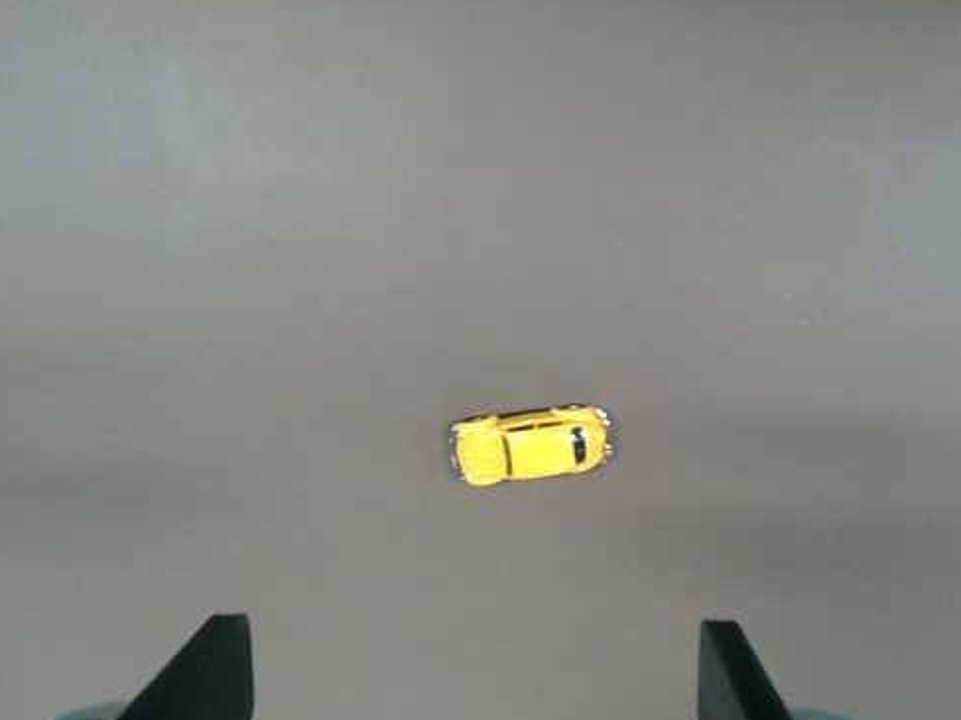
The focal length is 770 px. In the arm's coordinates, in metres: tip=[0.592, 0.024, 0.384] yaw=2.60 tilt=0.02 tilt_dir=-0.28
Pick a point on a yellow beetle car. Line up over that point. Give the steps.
Yellow beetle car: at (542, 443)
Going straight down, the gripper lands at: (523, 378)
Error right in the picture ≈ 0.013 m
Error up in the picture ≈ -0.039 m
Picture right, in the arm's axes = (cos(yaw), sin(yaw)) = (cos(2.60), sin(2.60)) = (-0.857, 0.516)
Picture up, in the arm's axes = (-sin(yaw), cos(yaw)) = (-0.516, -0.857)
Move = error right × picture right + error up × picture up = 0.013 × (-0.857, 0.516) + (-0.039) × (-0.516, -0.857) = (0.009, 0.040) m
New position = tip + move = (0.592, 0.024) + (0.009, 0.040) = (0.601, 0.064) m
Distance to move = √(0.009² + 0.040²) = 0.041 m
Lined up to begin with (within 0.02 m)? 0.041 ≥ 0.02, so no
